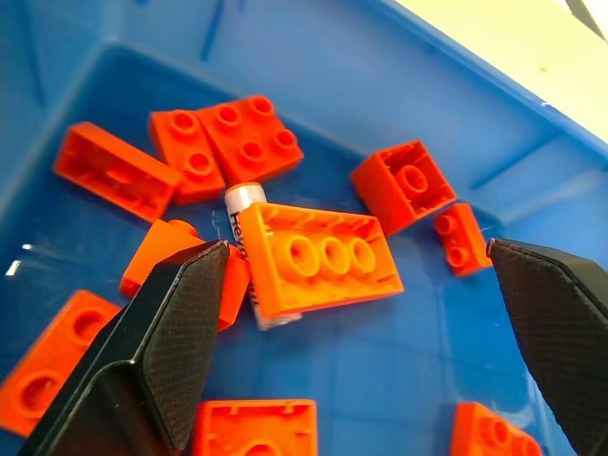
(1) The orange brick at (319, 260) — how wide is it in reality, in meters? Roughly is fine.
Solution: roughly 0.03 m
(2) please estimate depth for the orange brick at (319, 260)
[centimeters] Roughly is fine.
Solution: roughly 12 cm
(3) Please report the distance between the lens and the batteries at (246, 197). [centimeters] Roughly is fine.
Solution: roughly 12 cm
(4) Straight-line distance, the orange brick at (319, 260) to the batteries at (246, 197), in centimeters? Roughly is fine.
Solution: roughly 3 cm
